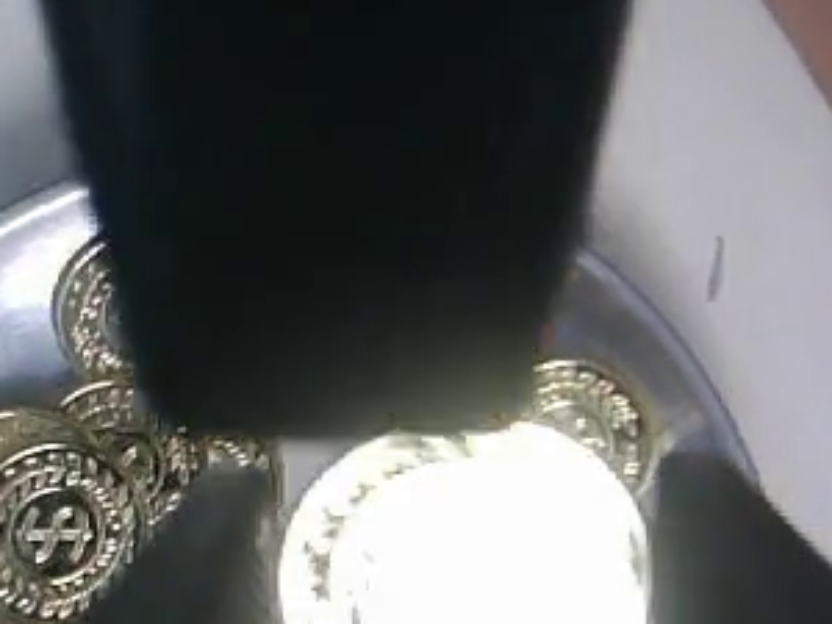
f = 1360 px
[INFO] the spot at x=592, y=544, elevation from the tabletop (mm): 163
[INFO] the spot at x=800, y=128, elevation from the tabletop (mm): 0
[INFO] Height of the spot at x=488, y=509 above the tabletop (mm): 163
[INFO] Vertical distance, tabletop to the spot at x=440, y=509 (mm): 162
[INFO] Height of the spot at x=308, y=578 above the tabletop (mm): 159
